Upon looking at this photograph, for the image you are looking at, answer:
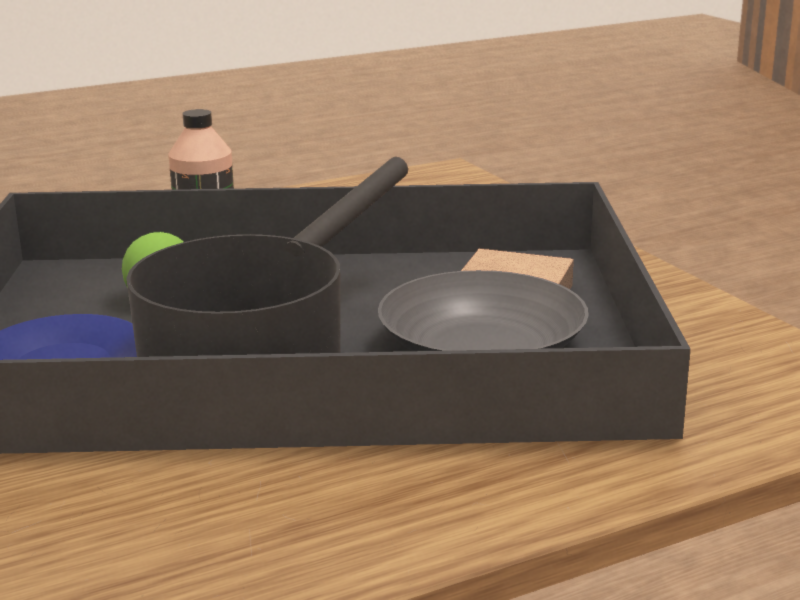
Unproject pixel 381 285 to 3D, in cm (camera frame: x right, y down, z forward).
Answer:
(-1.8, -1.4, 121.7)

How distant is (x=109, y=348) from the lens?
1.078 m

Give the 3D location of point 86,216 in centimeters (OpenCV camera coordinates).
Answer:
(-32.0, -8.5, 127.4)

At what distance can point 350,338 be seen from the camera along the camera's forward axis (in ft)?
3.623

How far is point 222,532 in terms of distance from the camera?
831 mm

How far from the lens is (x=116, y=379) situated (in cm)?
90.9

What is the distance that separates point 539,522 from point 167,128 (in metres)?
4.286

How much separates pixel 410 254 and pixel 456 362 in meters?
0.396

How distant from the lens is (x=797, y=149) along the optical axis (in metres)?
4.548

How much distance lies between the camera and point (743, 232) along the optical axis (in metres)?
3.749

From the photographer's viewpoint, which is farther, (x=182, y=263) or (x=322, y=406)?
(x=182, y=263)

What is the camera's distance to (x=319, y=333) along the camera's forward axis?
3.182 ft

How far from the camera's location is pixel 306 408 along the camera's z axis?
92.1 centimetres

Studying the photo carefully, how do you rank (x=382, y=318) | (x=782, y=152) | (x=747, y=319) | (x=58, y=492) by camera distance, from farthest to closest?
(x=782, y=152)
(x=747, y=319)
(x=382, y=318)
(x=58, y=492)

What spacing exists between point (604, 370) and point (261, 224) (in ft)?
1.596

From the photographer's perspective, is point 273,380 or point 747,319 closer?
point 273,380

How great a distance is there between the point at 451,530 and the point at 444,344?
276 millimetres
